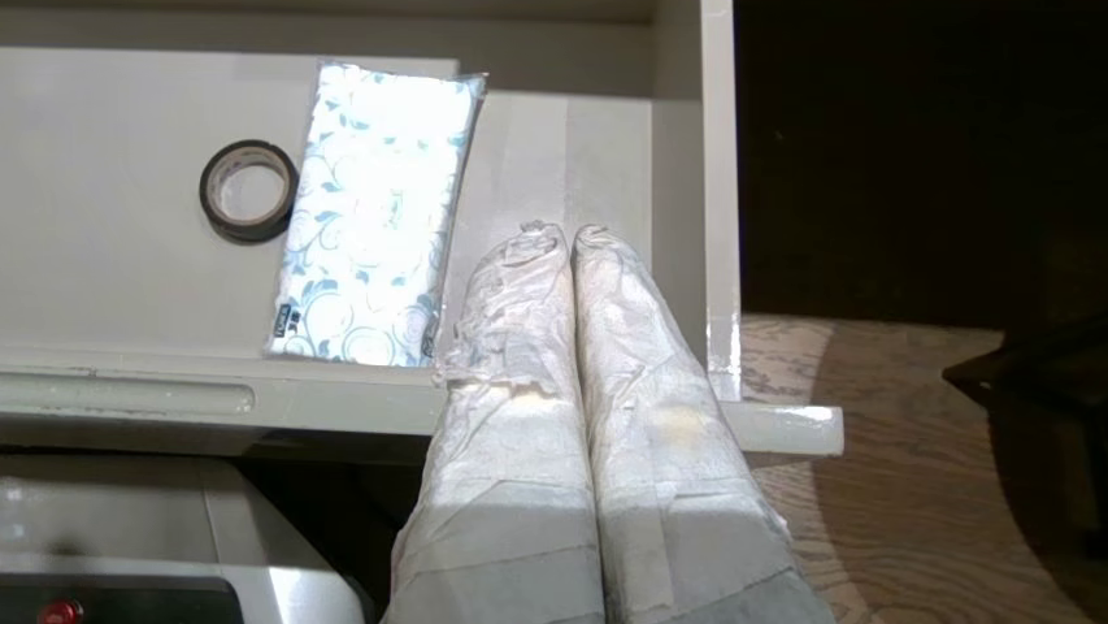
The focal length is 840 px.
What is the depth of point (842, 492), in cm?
86.8
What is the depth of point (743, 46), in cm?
100.4
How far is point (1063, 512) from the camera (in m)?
0.86
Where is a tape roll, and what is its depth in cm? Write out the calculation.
Position in the image: (246, 155)
Edges: (234, 240), (259, 141)
Span in the image = √((259 − 234)² + (240 − 141)²) = 102 px
True span ≈ 6.9 cm
Depth = focal length × true span ÷ span in the image = 840 × 6.9 ÷ 102 = 56.8 cm
